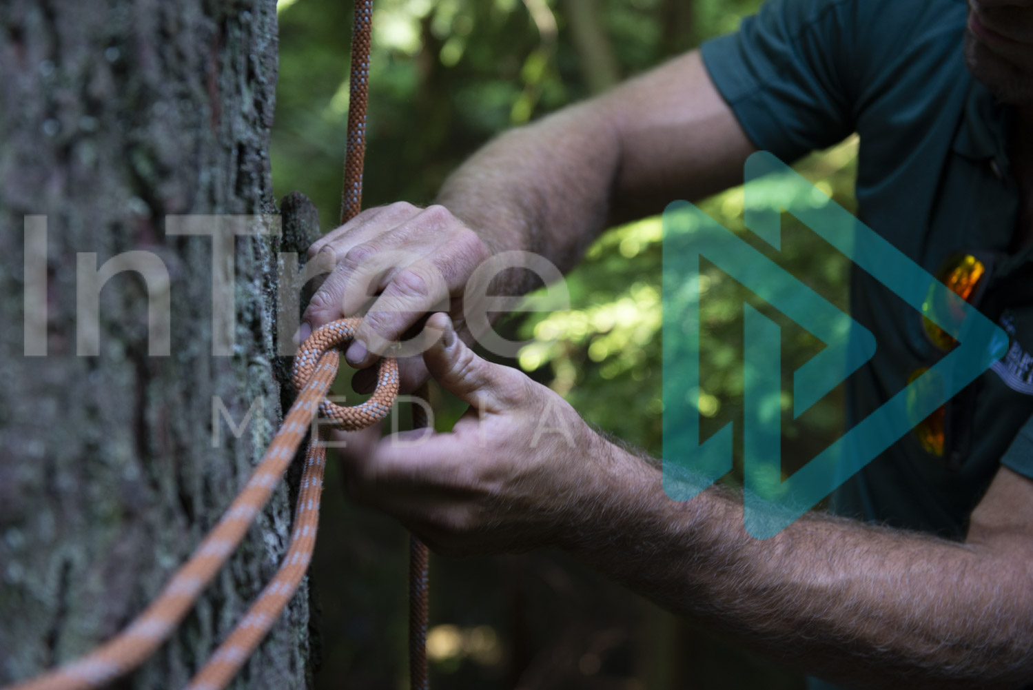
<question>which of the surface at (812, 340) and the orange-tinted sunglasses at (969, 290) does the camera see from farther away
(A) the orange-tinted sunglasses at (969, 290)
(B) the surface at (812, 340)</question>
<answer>B</answer>
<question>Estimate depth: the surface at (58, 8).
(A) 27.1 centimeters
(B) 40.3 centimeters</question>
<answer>B</answer>
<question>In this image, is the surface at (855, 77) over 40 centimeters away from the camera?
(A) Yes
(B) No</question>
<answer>A</answer>
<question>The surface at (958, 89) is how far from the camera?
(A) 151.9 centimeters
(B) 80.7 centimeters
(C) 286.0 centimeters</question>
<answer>B</answer>
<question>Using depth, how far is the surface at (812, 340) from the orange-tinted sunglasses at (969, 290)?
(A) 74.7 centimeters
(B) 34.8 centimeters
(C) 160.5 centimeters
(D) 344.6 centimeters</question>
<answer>B</answer>
